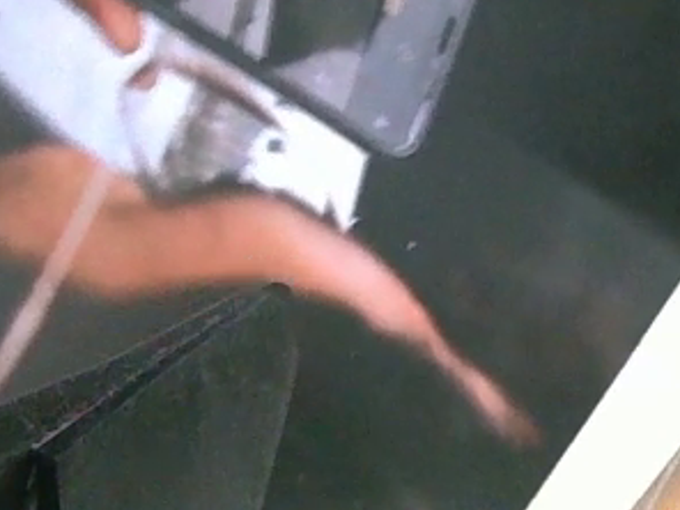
Query: the spot at pixel (279, 483) or the spot at pixel (674, 134) nearer to camera
Result: The spot at pixel (674, 134).
Query: the spot at pixel (93, 214) or the spot at pixel (430, 217) nearer to camera
Result: The spot at pixel (430, 217).
Query: the spot at pixel (1, 274) or the spot at pixel (472, 405) nearer to camera
Result: The spot at pixel (472, 405).
Query: How far is the spot at pixel (472, 405) to the spot at pixel (279, 483)? Round it.
Result: About 7 centimeters.
Query: Determine the distance from the spot at pixel (430, 217) to the spot at pixel (1, 274). Round it.
Result: About 15 centimeters.
